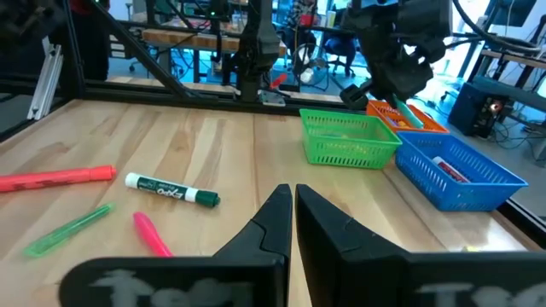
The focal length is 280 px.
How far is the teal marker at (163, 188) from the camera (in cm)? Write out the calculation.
Physical span ≈ 12.1 cm
Opposite edges: (125, 179), (219, 201)
Span in the image = √((219 - 125)² + (201 - 179)²) = 97 px
Depth = focal length · physical span / span in the image = 280 · 12.1 / 97 = 34.9 cm
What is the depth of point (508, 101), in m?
2.814
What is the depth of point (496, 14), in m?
3.317
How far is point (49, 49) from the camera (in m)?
0.510
